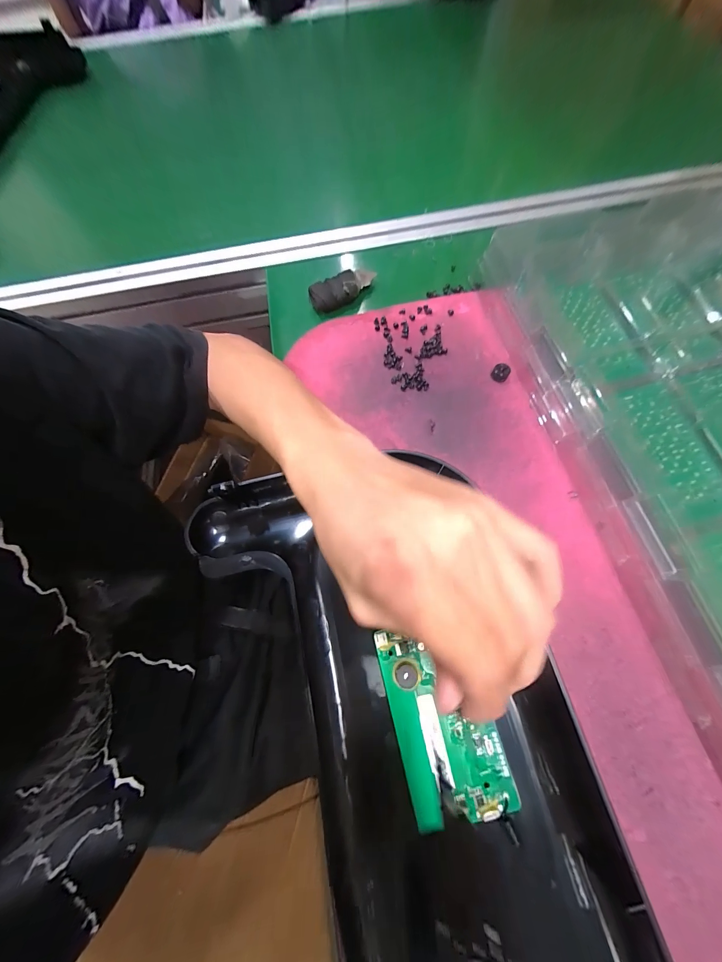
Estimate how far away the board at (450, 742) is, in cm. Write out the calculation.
Edge pixels: (387, 632), (436, 831)
Actual size ≈ 12.7 cm
Apparent size = √((436 - 387)² + (831 - 632)²) = 205 px
Focal length ≈ 320 px
Depth = focal length × actual size / apparent size = 320 × 12.7 / 205 = 19.8 cm
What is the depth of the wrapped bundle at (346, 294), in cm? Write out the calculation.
Edge pixels: (311, 303), (376, 275)
Actual size ≈ 7.4 cm
Apparent size = √((376 - 311)² + (303 - 275)²) = 71 px
Depth = focal length × actual size / apparent size = 320 × 7.4 / 71 = 33.4 cm
